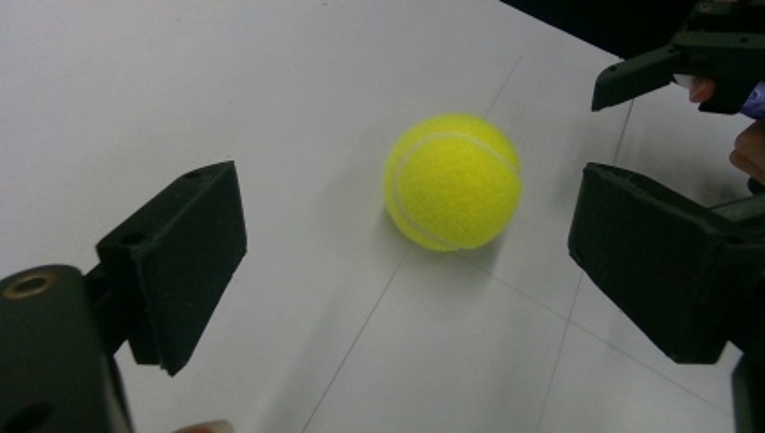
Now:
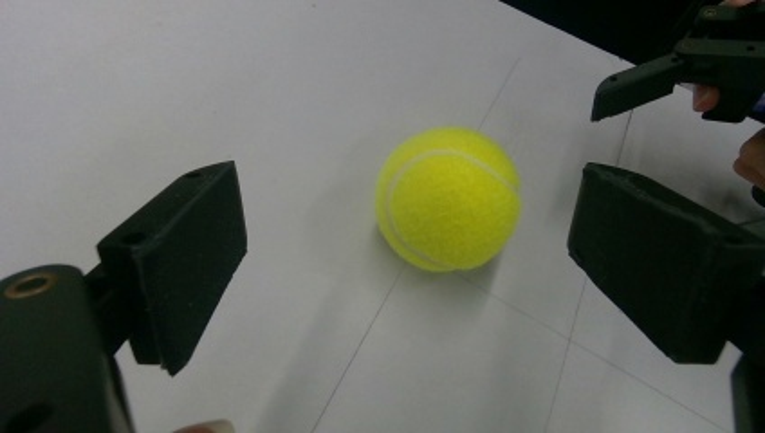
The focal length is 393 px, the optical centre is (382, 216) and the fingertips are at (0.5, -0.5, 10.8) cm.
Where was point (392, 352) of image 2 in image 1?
[395, 332]
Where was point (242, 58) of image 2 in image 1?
[252, 55]
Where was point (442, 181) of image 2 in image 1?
[447, 161]
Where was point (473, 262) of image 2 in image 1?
[476, 241]
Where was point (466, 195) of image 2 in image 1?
[469, 174]
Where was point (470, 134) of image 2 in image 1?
[473, 119]
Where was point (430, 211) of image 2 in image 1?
[435, 190]
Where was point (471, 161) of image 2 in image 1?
[475, 143]
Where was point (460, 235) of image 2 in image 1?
[464, 212]
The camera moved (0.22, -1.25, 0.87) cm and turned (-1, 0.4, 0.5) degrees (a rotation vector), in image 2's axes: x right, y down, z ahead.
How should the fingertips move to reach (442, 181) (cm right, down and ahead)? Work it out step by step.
Same point in image 1: (447, 161)
Lens distortion: small
Corrected for the turn = (447, 161) rotated by (1, -0.4, -0.5) degrees = (444, 154)
Shift in y = 154 - 181 = -27 px
Pixels from centre = 154 - 216 = -62 px
Depth = (focal length × move down - pixels from centre × move ahead) / shift = (393 × (-1.25) - (-62) × 0.87) / (-27) = (-491.25 - (-53.94)) / (-27) = -437.31 / (-27) = 16.2 cm
Right of the camera = (x - centre x) × depth / focal length = (442 - 382) × 16.2 / 393 = 2.5 cm
Down from the camera = (y - centre y) × depth / focal length = (181 - 216) × 16.2 / 393 = -1.4 cm
From the fingertips = (right, down, depth) - fingertips = (2.5, -1.4, 16.2) - (0.5, -0.5, 10.8) = (2.0, -0.9, 5.4) cm
Would closing now pinch that exact spot? no
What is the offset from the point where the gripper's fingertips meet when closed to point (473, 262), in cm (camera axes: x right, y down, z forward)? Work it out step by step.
Same point in image 1: (476, 241)
Lens distortion: small
Corrected for the turn = (476, 241) rotated by (1, -0.4, -0.5) degrees = (473, 233)
Shift in y = 233 - 262 = -29 px
Pixels from centre = 233 - 216 = 17 px
Depth = (focal length × move down - pixels from centre × move ahead) / shift = (393 × (-1.25) - 17 × 0.87) / (-29) = (-491.25 - 14.79) / (-29) = -506.04 / (-29) = 17.4 cm
Right of the camera = (x - centre x) × depth / focal length = (473 - 382) × 17.4 / 393 = 4.0 cm
Down from the camera = (y - centre y) × depth / focal length = (262 - 216) × 17.4 / 393 = 2.0 cm
From the fingertips = (right, down, depth) - fingertips = (4.0, 2.0, 17.4) - (0.5, -0.5, 10.8) = (3.5, 2.5, 6.6) cm
Would closing now pinch that exact spot? no
